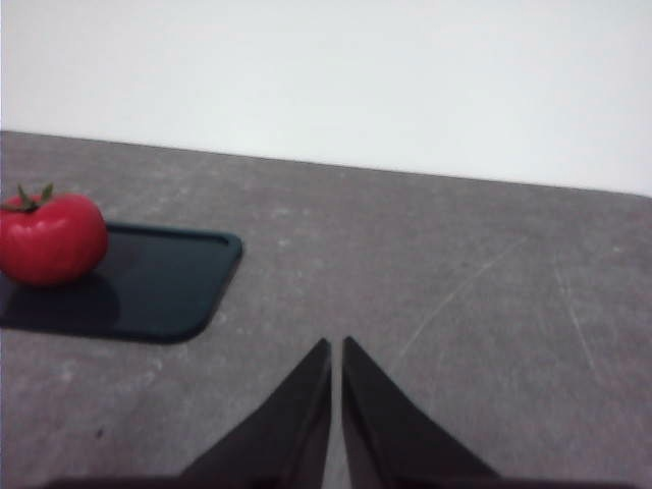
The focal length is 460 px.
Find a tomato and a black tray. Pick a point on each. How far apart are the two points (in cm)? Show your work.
Tomato: pixel (51, 237), depth ≈ 33.2 cm
Black tray: pixel (154, 290), depth ≈ 37.1 cm
Difference across the image ≈ 7.2 cm
Depth difference = 37.1 - 33.2 = 3.9 cm
Distance = sqrt(difference across the image^2 + depth difference^2) = sqrt(7.2^2 + 3.9^2) = 8.2 cm
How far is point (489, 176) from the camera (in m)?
0.718
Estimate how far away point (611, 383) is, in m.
0.334
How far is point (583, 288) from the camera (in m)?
0.450
